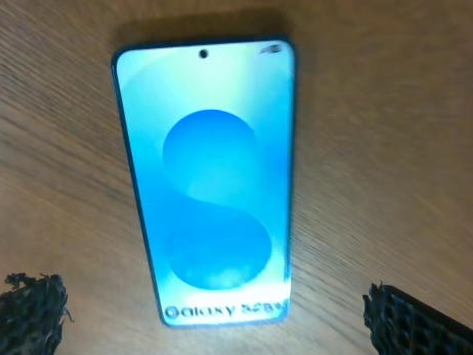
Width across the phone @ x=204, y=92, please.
About 7.6 cm across.
